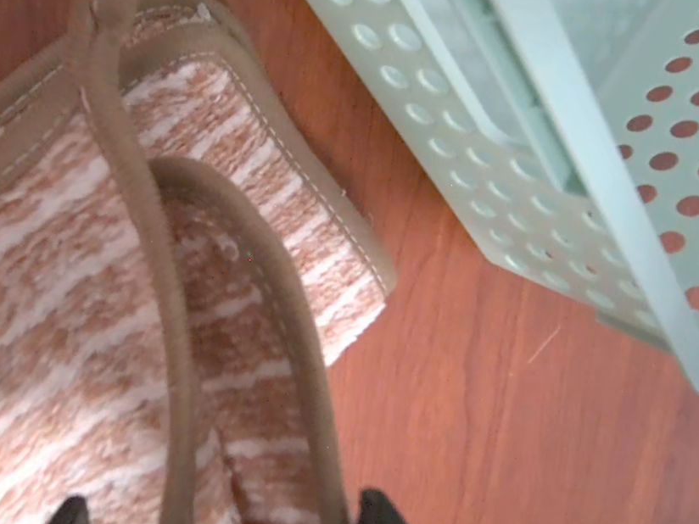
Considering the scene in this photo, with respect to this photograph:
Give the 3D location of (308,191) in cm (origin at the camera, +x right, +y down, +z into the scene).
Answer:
(-1.3, -2.0, 16.9)

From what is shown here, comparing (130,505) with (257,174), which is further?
(257,174)

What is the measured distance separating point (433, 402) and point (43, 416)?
17.3 centimetres

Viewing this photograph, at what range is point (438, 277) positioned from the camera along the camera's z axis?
237 mm

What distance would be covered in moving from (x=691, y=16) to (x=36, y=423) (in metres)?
0.282

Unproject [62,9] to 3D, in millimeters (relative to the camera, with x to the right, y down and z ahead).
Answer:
(-70, -57, 122)

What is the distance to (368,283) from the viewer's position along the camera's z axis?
19.0 cm

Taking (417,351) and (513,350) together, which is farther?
(513,350)

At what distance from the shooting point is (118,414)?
0.125 metres

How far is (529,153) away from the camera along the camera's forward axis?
0.149 m

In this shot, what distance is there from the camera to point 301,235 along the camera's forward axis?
0.565ft

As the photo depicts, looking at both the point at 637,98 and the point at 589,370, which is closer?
the point at 637,98

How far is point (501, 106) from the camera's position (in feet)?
0.448

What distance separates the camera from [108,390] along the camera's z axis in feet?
0.403

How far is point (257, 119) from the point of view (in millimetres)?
150

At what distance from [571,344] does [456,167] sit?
0.156 meters

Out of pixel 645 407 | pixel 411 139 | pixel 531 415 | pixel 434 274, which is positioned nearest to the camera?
pixel 411 139

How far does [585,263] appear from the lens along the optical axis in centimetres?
18.3

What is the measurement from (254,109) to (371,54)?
0.119 ft

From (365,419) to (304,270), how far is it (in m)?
0.082

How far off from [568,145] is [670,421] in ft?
1.091

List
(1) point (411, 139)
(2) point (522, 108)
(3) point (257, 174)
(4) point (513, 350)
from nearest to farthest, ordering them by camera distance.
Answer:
1. (2) point (522, 108)
2. (3) point (257, 174)
3. (1) point (411, 139)
4. (4) point (513, 350)

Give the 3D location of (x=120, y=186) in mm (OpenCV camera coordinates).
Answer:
(-45, -14, 106)
